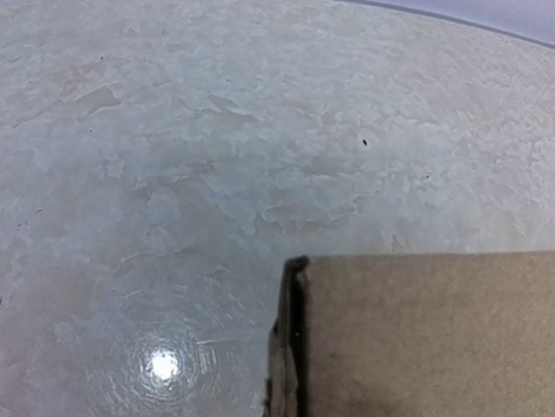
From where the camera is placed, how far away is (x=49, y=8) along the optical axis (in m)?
0.390

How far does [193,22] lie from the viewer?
16.26 inches

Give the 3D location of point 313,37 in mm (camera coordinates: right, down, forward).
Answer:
(40, -193, 439)

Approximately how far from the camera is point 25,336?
0.228 metres

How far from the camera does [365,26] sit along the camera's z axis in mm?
473

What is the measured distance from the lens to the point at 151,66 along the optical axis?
0.368m

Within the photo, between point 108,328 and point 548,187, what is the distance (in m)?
0.453

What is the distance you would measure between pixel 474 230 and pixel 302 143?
173 millimetres

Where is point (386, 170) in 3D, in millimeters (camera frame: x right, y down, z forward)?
(96, -33, 357)

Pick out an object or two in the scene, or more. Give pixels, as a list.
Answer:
- cardboard panel (484, 367)

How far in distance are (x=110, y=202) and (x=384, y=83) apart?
300mm

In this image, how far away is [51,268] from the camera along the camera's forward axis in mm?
255

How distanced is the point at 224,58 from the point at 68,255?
9.49 inches

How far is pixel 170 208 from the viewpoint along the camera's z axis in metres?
0.297

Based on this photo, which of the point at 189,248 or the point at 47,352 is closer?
the point at 47,352

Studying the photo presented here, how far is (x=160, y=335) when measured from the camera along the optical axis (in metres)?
0.250

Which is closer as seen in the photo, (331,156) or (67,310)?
(67,310)

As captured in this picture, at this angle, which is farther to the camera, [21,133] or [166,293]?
[21,133]
